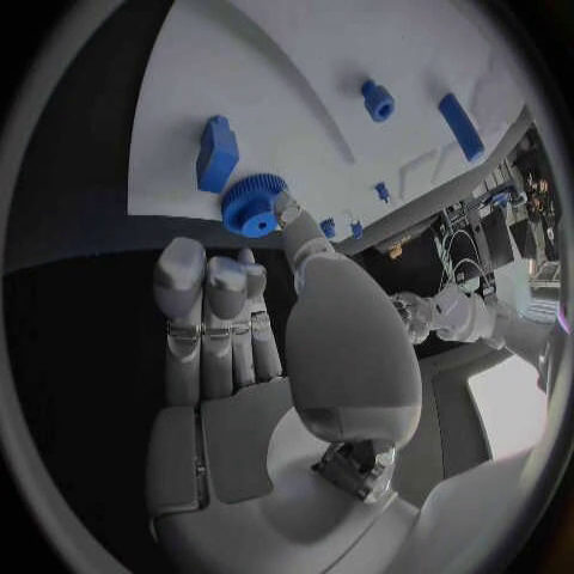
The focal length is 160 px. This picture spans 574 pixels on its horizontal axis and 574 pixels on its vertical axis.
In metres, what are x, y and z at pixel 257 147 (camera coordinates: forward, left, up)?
(0.087, 0.015, 0.070)

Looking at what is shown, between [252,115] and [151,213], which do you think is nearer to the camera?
[252,115]

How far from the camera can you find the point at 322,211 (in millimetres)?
197

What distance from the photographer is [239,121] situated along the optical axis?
0.219 ft

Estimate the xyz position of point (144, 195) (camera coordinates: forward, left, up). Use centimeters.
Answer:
(7.7, 9.1, 4.8)

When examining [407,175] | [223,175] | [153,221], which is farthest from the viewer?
[407,175]

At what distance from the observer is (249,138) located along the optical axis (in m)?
0.079

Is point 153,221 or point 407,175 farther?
point 407,175

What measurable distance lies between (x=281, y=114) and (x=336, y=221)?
19.8 cm

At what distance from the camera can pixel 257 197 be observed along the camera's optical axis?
0.375 ft

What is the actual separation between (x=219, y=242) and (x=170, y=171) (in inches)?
4.69

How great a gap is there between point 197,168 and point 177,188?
35 millimetres

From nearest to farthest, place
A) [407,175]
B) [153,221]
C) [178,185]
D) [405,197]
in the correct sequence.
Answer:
[178,185] → [153,221] → [407,175] → [405,197]

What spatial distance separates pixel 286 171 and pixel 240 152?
4.1cm

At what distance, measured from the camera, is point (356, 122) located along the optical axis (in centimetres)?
8.1

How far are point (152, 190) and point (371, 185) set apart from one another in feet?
0.728

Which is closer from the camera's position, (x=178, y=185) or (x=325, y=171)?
(x=178, y=185)

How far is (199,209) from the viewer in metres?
0.117

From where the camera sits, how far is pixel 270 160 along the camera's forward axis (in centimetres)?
10.1

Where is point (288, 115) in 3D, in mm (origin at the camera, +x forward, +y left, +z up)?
(72, -4, 77)

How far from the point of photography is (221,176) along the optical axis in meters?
0.066

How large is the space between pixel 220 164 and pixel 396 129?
0.446 ft

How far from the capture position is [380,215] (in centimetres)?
29.2
